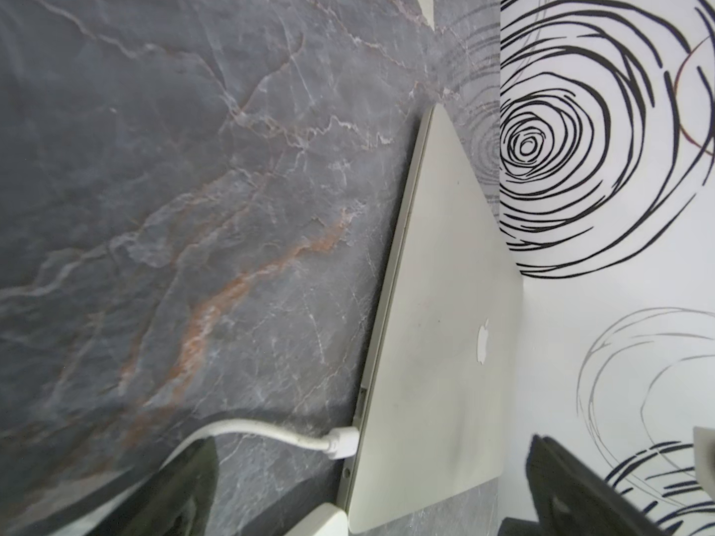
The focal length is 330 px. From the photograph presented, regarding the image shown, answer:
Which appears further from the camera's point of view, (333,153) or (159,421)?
(333,153)

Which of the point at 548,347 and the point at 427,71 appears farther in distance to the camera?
the point at 548,347

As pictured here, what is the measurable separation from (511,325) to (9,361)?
0.387 meters

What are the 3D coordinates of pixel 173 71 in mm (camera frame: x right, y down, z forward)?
(-49, -49, 90)

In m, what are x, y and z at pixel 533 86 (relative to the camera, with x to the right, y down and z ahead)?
(0.209, -0.201, 0.384)

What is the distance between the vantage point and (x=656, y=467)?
35.7 centimetres

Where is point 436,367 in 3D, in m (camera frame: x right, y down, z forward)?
(0.049, 0.057, 0.206)

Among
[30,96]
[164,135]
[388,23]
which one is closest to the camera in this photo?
[30,96]

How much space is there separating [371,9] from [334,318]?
0.139m

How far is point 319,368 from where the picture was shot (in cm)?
14.0

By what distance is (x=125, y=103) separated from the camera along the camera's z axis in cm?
8.2

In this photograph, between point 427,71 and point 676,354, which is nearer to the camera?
point 427,71

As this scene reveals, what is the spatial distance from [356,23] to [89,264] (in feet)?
0.458

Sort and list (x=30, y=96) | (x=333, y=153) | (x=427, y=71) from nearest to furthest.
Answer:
(x=30, y=96), (x=333, y=153), (x=427, y=71)

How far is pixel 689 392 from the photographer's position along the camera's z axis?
1.094ft

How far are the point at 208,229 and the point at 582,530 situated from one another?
0.116 metres

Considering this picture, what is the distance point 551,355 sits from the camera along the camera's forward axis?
0.405 metres

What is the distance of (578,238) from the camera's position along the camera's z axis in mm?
375

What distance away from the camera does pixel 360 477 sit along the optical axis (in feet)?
0.475

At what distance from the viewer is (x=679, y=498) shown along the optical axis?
349mm

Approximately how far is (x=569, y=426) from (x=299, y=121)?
45.9 cm

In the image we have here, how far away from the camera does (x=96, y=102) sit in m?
0.077

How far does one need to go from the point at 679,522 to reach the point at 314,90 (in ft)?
1.762
